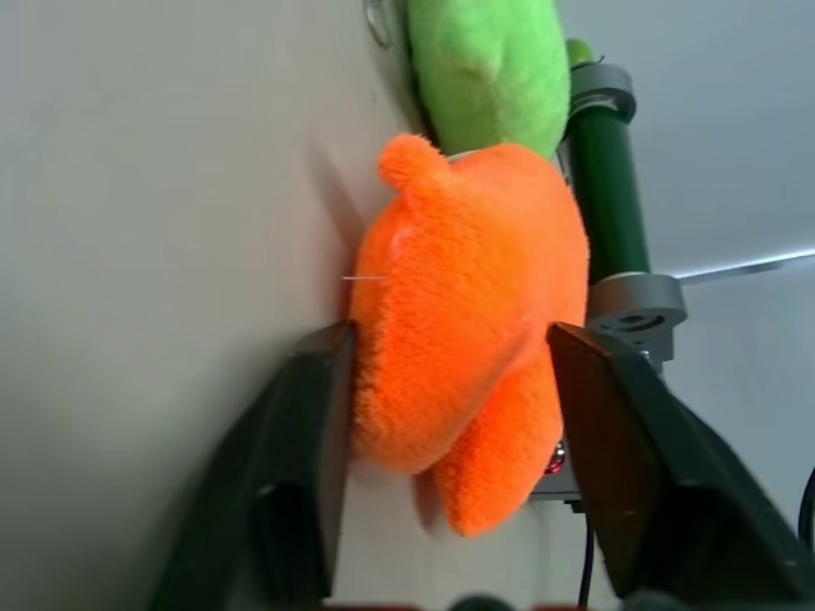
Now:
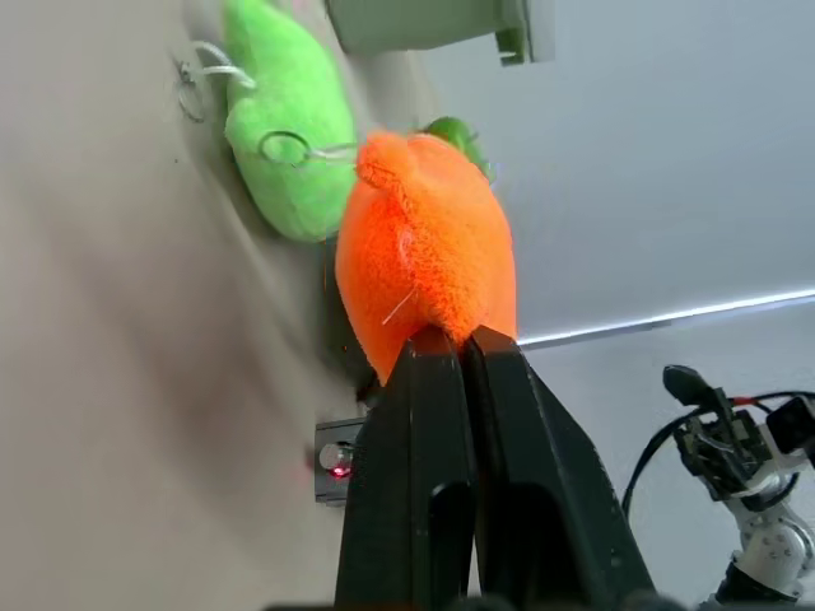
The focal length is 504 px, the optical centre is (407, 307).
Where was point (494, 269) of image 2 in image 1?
moved
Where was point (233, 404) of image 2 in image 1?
hidden
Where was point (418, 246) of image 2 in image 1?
moved
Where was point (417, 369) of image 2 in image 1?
on the gripper
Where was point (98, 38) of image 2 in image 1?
out of view
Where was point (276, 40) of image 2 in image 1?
out of view
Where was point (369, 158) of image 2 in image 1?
moved
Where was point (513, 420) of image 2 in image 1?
on the gripper
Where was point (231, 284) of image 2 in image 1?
hidden
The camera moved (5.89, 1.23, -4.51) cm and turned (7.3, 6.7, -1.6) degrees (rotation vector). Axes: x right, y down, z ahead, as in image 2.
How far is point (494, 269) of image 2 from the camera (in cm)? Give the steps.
Match in image 1: it moved, so can't triangulate
Depth by eye ≈ 10.3 cm
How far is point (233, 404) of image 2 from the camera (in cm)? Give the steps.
Match in image 1: hidden, so can't triangulate
Depth by eye ≈ 18.1 cm
